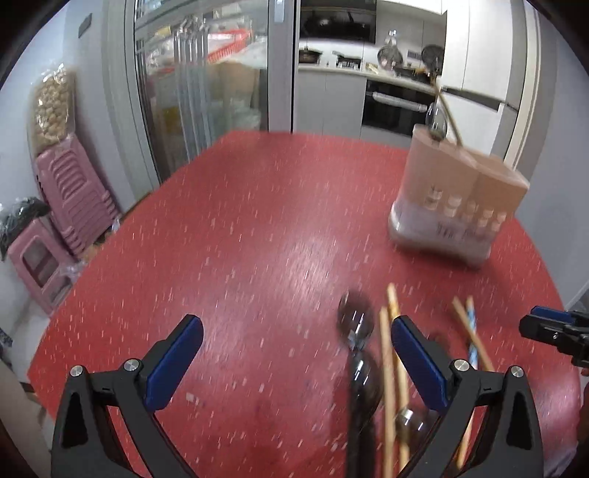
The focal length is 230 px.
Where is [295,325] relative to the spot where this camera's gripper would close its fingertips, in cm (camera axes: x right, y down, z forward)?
(-0.1, 2.8, 5.6)

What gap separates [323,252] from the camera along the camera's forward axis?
0.814 ft

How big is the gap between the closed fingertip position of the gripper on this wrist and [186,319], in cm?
6.3

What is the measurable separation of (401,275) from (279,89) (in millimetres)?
559

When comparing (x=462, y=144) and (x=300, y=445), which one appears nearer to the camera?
(x=300, y=445)

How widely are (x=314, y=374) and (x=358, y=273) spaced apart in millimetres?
113

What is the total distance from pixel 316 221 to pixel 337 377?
0.620 feet

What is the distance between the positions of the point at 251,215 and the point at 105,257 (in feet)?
0.733

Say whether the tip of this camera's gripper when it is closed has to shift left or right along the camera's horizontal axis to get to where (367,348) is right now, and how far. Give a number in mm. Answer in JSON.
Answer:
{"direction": "right", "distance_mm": 58}

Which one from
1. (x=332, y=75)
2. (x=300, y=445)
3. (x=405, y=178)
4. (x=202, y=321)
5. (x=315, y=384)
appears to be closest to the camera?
(x=300, y=445)

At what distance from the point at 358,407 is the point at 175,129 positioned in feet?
3.210

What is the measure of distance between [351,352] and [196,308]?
0.471ft

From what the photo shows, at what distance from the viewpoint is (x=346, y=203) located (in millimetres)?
318

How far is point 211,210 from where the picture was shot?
300mm

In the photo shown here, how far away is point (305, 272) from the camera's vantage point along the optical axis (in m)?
0.228

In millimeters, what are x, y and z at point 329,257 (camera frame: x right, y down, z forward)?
(34, 6, 242)

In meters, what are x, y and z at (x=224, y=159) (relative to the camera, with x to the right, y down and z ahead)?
(-0.152, -0.194, 0.433)

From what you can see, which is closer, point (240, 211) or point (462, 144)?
point (462, 144)

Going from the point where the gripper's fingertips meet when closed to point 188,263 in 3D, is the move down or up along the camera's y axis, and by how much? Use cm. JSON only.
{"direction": "up", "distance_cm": 2.2}

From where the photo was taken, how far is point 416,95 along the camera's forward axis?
4.359 feet

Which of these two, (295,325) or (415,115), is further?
(415,115)

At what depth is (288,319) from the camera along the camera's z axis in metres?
0.190

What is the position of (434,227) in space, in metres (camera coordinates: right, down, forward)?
(0.156, -0.028, 0.224)

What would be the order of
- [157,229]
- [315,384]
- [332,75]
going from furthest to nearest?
[332,75] → [157,229] → [315,384]

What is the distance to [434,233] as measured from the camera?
9.03 inches

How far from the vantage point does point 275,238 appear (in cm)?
26.2

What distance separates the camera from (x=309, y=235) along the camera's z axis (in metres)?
0.268
